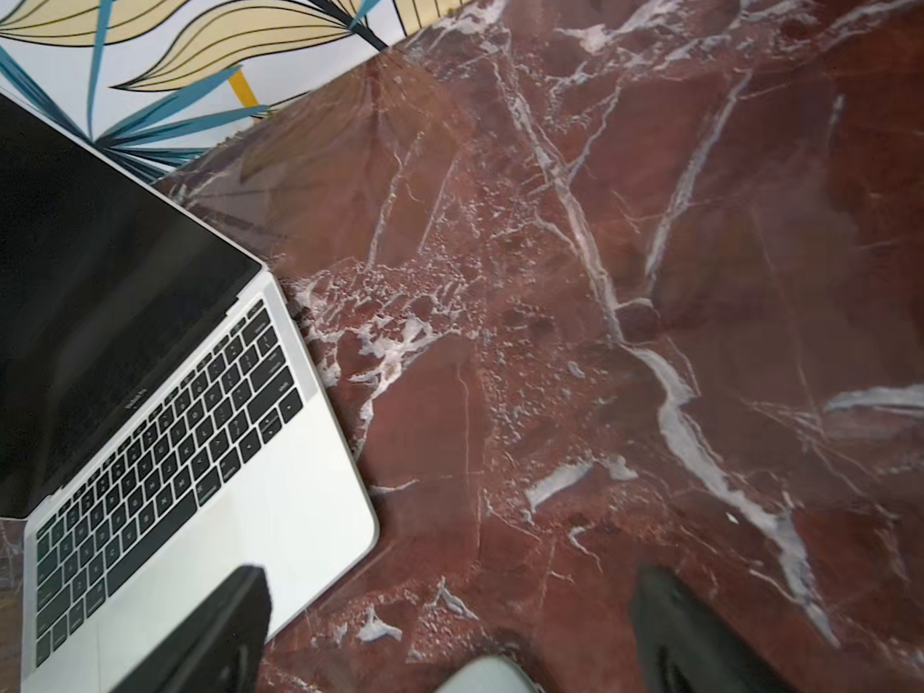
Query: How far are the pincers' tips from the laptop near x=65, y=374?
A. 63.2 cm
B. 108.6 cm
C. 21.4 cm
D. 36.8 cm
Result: D. 36.8 cm
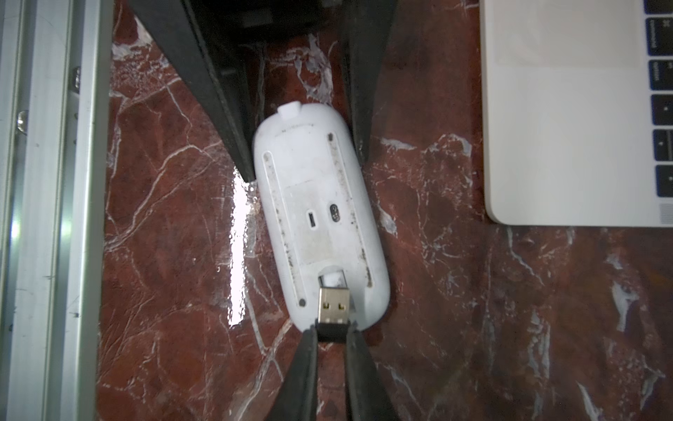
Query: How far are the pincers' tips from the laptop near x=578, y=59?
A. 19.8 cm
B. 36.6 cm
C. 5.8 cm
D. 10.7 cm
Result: A. 19.8 cm
